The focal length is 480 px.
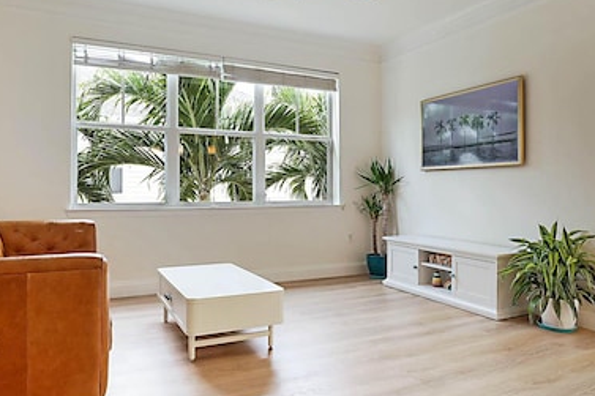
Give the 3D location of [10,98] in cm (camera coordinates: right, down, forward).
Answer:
(-249, -87, 428)

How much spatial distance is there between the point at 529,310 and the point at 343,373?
5.95 feet

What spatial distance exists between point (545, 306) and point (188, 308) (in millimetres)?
2583

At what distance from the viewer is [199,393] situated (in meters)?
2.53

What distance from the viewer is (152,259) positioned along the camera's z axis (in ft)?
15.8

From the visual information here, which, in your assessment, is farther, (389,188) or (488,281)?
(389,188)

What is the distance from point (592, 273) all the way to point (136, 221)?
395 centimetres

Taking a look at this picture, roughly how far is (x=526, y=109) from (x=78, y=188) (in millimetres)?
4126

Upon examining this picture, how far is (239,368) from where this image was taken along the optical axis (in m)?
2.86

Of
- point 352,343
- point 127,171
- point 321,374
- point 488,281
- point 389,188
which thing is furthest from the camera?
point 389,188

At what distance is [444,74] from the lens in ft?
16.1

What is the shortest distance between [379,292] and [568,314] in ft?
5.84

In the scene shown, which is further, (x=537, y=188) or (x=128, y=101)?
(x=128, y=101)

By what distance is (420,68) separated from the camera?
5254 millimetres

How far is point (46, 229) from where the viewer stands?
3582 millimetres

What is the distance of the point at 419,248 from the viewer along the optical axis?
4.68m

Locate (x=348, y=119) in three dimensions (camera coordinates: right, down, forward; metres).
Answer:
(0.62, -0.96, 5.80)

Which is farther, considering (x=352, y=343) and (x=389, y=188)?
(x=389, y=188)

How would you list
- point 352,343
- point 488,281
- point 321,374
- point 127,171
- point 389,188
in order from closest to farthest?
point 321,374 < point 352,343 < point 488,281 < point 127,171 < point 389,188

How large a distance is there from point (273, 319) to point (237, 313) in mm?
236

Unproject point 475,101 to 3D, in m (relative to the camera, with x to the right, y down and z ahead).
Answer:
(1.71, -0.92, 4.50)

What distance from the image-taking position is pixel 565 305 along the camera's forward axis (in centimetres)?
343

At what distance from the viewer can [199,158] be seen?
16.9 ft
